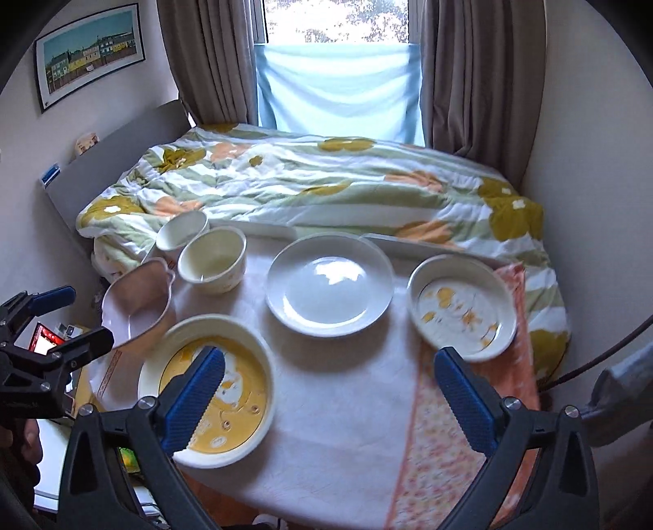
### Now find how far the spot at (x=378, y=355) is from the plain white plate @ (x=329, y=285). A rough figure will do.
About 129 mm

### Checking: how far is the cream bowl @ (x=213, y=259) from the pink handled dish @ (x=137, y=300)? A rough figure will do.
About 171 mm

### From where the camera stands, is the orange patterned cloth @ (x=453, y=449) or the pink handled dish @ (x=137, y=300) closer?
The orange patterned cloth

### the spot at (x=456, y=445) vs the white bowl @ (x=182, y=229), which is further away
The white bowl @ (x=182, y=229)

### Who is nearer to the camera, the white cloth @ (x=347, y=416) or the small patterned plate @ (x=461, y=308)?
The white cloth

